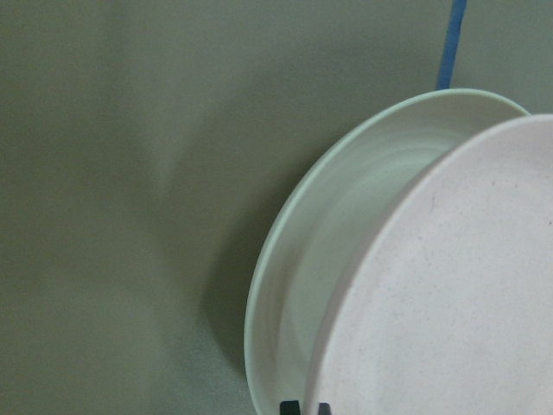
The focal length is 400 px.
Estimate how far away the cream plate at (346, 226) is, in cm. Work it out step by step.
Real size ≈ 16.5 cm
Edges: (245, 366), (459, 89)
Size in the image = sqrt((459 - 245)^2 + (366 - 89)^2) = 350 px
Depth = focal length * real size / size in the image = 400 * 16.5 / 350 = 18.9 cm
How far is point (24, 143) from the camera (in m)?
0.152
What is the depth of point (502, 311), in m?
0.193
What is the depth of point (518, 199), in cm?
18.5
